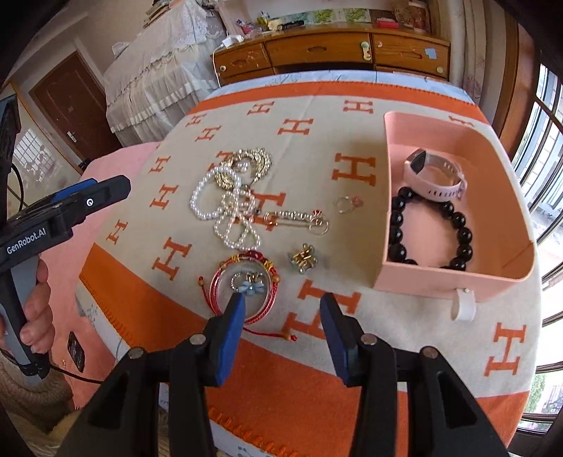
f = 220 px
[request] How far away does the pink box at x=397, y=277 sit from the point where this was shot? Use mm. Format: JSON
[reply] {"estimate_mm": 118}
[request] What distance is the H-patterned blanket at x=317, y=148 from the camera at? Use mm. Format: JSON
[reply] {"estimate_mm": 239}
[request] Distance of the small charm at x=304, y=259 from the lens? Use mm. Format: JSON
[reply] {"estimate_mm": 163}
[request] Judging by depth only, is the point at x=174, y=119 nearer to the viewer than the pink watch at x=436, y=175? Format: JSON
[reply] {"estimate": false}
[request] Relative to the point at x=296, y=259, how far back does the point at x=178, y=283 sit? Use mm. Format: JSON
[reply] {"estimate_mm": 37}
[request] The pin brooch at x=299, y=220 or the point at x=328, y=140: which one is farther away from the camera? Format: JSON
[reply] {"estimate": "point at x=328, y=140"}
